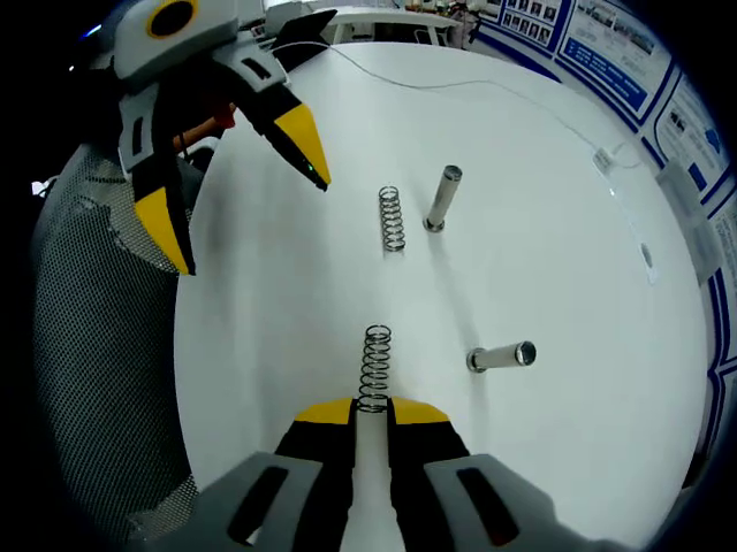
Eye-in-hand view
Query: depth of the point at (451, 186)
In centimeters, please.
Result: I'd estimate 13.3 cm.
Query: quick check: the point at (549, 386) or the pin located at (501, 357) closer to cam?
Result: The pin located at (501, 357) is the nearer one.
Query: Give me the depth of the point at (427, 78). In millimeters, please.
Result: Somewhere near 289 mm.
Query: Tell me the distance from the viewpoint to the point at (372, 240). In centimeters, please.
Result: About 17.5 cm.
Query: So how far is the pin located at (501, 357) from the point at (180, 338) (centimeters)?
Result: 22.3 cm or so.
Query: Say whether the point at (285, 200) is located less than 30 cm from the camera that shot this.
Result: Yep.
